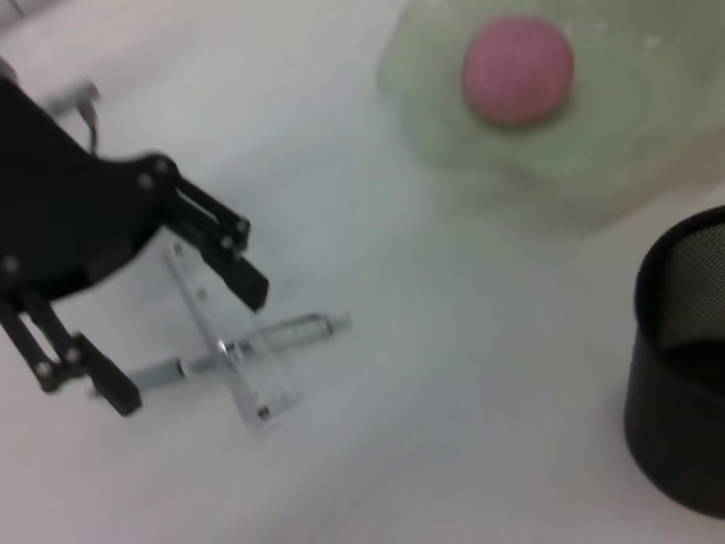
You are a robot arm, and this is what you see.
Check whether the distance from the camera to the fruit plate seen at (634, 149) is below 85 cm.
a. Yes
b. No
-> a.
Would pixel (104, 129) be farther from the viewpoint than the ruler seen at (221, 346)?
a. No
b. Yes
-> b.
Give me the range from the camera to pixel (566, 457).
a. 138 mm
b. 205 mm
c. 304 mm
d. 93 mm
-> c.
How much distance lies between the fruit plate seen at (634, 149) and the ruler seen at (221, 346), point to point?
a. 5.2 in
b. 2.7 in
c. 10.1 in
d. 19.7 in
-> c.
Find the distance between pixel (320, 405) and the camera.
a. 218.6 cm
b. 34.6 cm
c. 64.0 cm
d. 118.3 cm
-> b.
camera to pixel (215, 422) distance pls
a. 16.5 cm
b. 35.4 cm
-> b.
